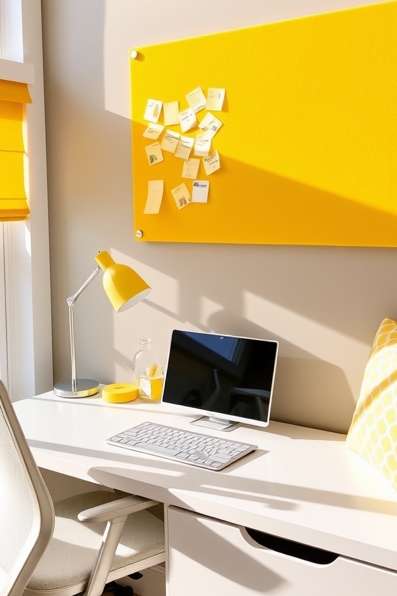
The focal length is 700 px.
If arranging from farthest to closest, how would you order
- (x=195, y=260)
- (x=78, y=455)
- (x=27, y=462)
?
(x=195, y=260) > (x=78, y=455) > (x=27, y=462)

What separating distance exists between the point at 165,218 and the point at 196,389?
57 cm

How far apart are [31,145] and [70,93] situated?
9.4 inches

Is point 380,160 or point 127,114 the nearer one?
point 380,160

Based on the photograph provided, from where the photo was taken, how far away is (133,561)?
180cm

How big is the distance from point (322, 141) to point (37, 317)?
1.26 meters

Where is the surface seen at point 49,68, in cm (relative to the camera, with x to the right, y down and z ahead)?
(-56, -86, 259)

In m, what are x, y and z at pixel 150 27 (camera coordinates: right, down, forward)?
(-0.16, -0.90, 2.29)

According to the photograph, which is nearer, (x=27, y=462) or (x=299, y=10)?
(x=27, y=462)

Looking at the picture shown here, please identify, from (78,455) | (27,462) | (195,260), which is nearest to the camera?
(27,462)

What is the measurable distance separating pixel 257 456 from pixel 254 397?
9.7 inches

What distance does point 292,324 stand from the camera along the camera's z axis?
2.10m

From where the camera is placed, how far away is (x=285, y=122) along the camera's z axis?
2.02 meters

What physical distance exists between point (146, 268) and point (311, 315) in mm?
631

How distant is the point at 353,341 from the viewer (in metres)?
2.00

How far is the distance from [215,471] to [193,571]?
0.23 meters

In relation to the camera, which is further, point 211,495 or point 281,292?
point 281,292

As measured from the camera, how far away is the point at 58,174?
261 cm

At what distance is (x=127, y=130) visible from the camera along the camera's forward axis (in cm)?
239

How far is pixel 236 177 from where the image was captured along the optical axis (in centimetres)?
213

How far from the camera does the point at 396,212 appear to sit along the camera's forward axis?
1.86 meters

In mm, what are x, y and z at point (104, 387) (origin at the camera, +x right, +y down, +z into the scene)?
(-314, 297, 2367)

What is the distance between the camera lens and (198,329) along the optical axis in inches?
90.7
